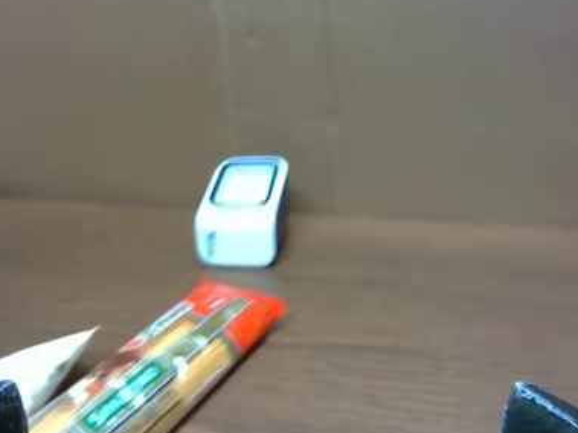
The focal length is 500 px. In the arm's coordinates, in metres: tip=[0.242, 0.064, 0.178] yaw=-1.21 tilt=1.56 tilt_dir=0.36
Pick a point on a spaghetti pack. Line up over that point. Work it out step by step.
Spaghetti pack: at (159, 375)
Where the gripper would land: below the picture
Error right in the picture ~ -0.088 m
Error up in the picture ~ 0.198 m
Picture right, in the arm's axes = (cos(yaw), sin(yaw)) = (cos(-1.21), sin(-1.21)) = (0.353, -0.936)
Picture up, in the arm's axes = (-sin(yaw), cos(yaw)) = (0.936, 0.353)
Move = error right * picture right + error up * picture up = -0.088 * (0.353, -0.936) + 0.198 * (0.936, 0.353) = (0.154, 0.152) m
New position = tip + move = (0.242, 0.064) + (0.154, 0.152) = (0.396, 0.216) m
Distance to move = sqrt(0.154**2 + 0.152**2) = 0.216 m
Lined up already (within 0.02 m)? 0.216 >= 0.02, so no
